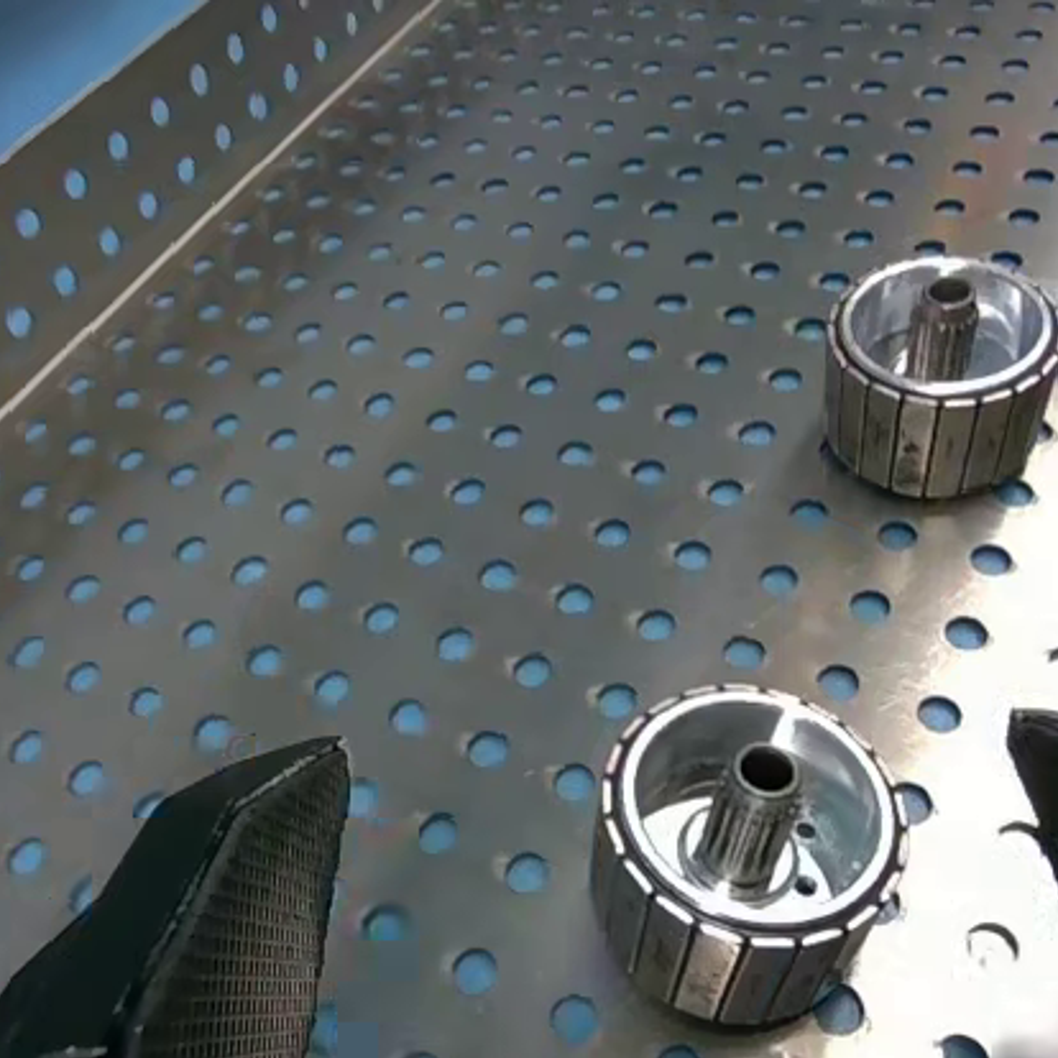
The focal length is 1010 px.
To fit around the metal roller at x=752, y=854, the fingers should spread 36 mm.
